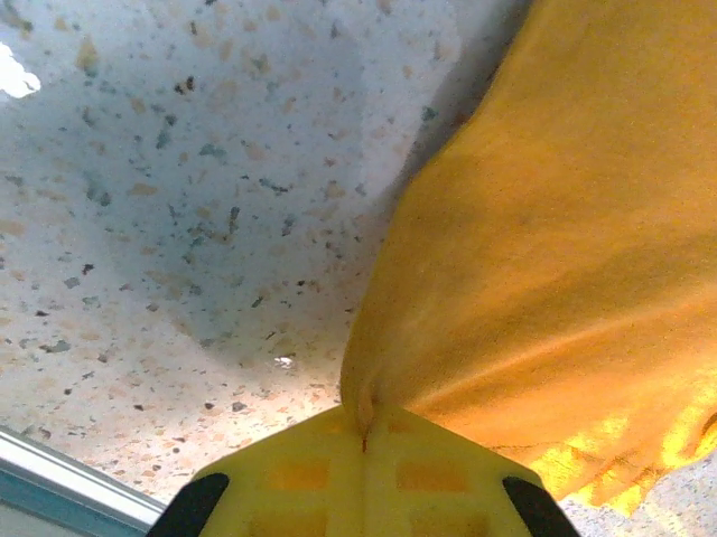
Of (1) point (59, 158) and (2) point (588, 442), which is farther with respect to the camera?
(2) point (588, 442)

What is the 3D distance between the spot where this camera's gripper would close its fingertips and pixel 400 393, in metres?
0.01

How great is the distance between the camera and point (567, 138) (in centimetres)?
8.1

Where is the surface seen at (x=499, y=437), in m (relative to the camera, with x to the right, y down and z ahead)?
(0.040, 0.048, 0.123)

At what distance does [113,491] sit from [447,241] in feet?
0.33

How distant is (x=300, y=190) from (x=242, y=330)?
0.107 feet

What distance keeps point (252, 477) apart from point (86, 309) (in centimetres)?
4.4

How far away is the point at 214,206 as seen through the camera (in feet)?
0.24

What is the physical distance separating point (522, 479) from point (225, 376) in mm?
63

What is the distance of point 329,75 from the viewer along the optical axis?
0.07 metres

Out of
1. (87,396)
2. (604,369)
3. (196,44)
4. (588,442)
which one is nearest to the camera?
(196,44)

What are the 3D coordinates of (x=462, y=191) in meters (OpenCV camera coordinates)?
(0.019, -0.014, 0.082)

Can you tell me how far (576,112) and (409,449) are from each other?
66 mm

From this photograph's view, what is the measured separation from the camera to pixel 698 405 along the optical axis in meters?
0.14

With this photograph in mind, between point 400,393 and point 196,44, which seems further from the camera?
point 400,393

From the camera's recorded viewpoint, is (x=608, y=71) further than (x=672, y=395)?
No

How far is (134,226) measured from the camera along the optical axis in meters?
0.07

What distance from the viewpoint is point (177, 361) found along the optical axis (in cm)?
9.0

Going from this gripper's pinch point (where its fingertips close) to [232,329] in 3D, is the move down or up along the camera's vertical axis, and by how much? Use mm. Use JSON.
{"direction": "up", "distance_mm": 22}

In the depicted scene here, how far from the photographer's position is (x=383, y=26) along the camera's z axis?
6.5 cm

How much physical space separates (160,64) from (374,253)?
48mm

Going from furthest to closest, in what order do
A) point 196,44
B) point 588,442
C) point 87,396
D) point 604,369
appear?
point 588,442
point 604,369
point 87,396
point 196,44

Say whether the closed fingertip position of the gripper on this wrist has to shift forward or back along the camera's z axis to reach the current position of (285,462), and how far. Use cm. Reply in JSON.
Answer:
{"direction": "back", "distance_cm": 2.3}

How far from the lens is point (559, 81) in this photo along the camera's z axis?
7.5cm

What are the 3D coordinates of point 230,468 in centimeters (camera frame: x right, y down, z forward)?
(-1.9, 3.0, 6.5)

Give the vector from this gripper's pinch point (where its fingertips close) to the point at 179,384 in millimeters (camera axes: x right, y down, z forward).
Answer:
(-40, -9, 0)

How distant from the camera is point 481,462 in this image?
67 millimetres
